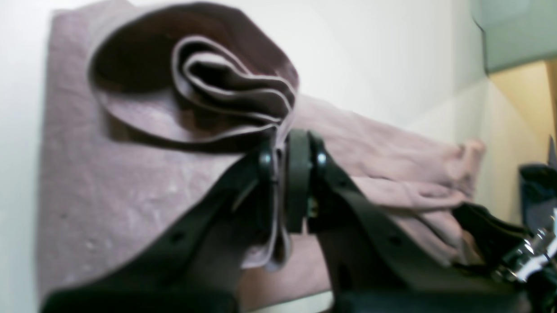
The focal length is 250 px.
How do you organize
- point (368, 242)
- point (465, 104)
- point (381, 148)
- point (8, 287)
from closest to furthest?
point (368, 242) → point (8, 287) → point (381, 148) → point (465, 104)

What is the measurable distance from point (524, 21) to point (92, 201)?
28.17 inches

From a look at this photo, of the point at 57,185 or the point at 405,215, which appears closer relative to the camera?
the point at 57,185

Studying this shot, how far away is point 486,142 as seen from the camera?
1.518 ft

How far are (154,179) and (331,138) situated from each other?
15.1cm

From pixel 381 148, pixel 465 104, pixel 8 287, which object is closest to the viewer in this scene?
pixel 8 287

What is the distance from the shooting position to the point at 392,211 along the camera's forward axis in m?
0.27

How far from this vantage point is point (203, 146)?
0.528ft

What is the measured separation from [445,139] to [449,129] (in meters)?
0.02

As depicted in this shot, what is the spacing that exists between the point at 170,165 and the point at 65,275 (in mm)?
75

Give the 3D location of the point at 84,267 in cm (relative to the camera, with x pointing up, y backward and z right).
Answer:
(-5.7, -12.5, -9.9)

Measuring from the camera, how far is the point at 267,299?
0.594ft

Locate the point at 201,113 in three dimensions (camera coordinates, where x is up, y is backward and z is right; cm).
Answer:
(2.7, -15.6, -4.8)

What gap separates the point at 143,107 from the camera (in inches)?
5.77

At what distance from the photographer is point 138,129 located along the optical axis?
0.478ft

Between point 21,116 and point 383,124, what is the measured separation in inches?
11.80

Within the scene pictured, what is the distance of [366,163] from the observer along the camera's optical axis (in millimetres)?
253

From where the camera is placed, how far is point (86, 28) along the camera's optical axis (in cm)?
14.8

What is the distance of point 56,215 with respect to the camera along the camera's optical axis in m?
0.13

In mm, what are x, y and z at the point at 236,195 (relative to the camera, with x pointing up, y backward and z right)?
(-13, -83, -14)

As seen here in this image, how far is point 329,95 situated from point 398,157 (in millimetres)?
114

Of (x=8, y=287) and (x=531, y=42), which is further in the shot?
(x=531, y=42)

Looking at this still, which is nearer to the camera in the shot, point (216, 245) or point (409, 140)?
point (216, 245)
